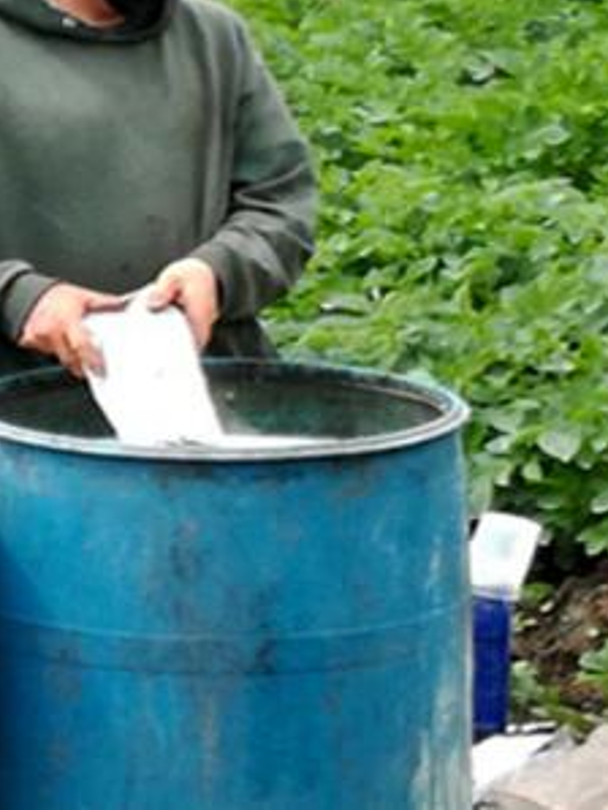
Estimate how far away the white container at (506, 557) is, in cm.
869.1
